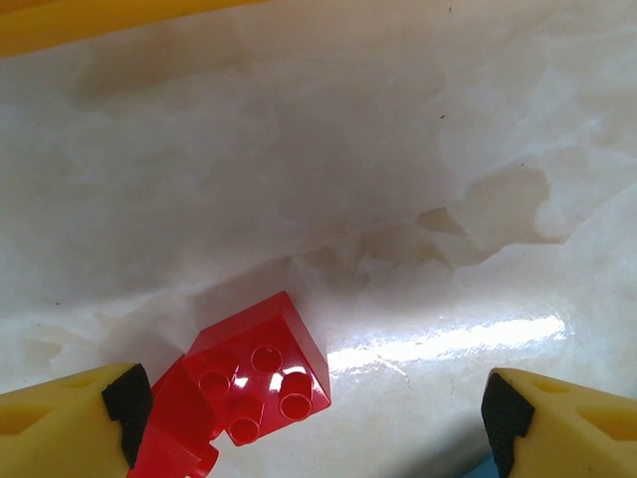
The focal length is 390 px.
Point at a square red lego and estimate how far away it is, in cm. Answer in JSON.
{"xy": [257, 365], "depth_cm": 10.4}
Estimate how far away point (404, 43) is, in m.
0.11
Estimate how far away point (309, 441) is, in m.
0.14
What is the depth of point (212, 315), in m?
0.12
